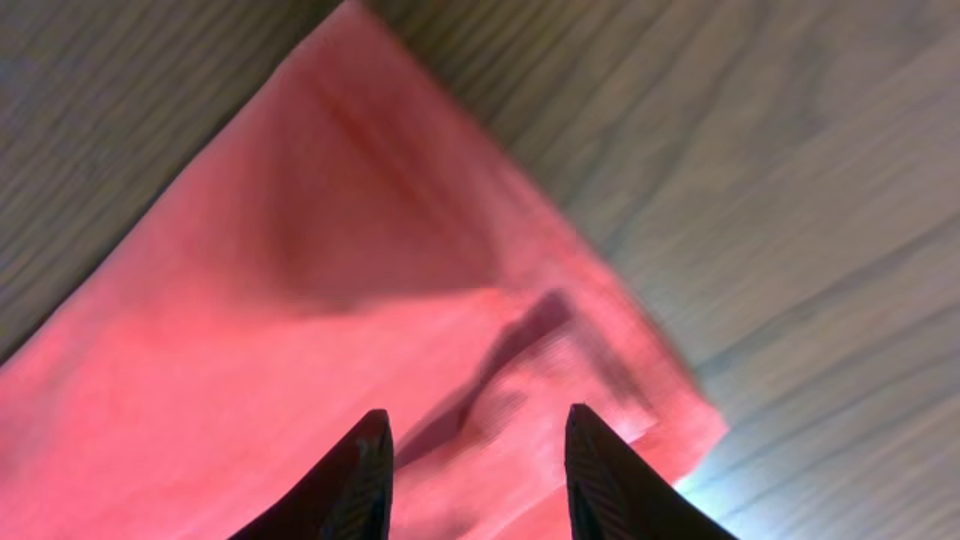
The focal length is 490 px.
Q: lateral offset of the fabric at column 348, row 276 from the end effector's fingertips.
Left: 1.4 inches.
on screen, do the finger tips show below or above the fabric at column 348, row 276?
Below.
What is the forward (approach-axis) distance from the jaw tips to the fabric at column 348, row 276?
1.9 inches.
